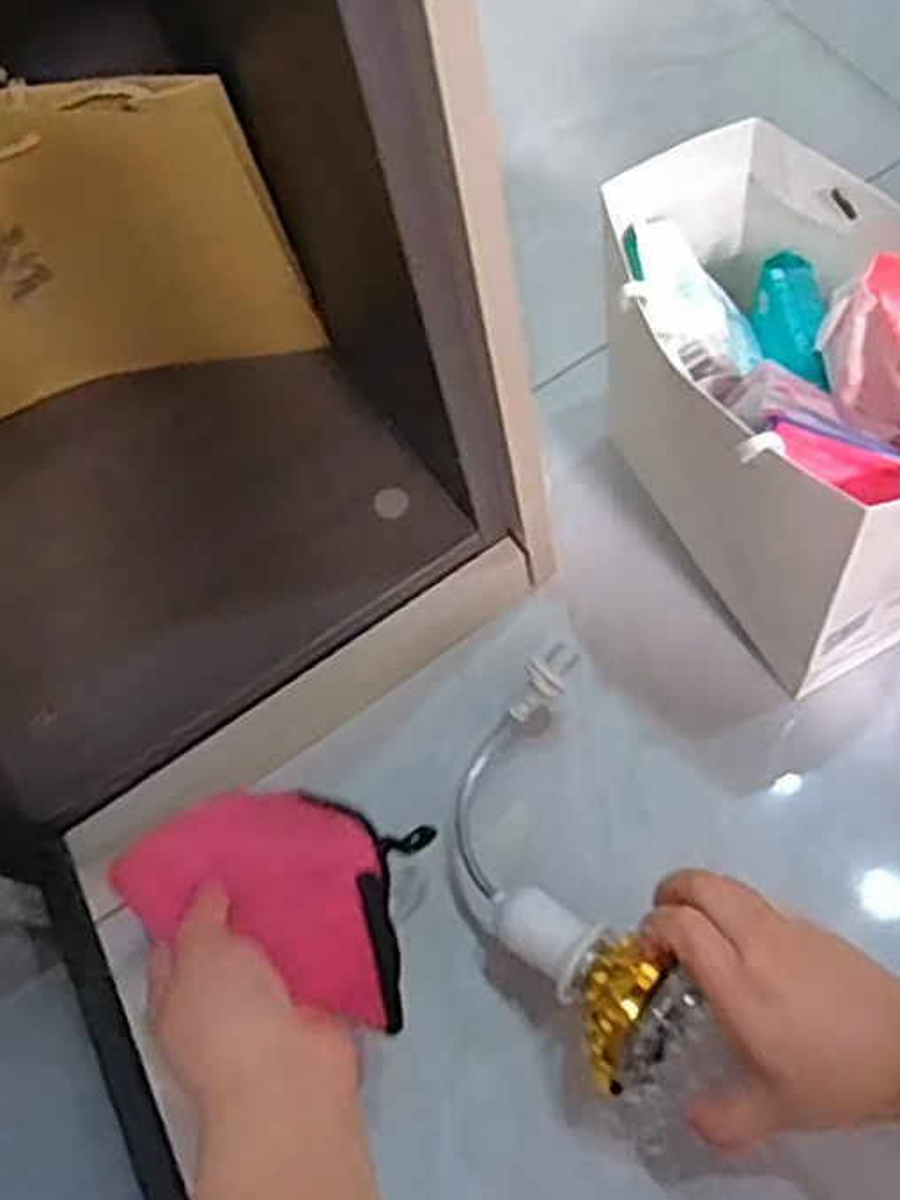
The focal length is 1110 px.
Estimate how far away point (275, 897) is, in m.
0.483
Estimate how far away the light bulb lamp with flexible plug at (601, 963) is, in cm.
58.0
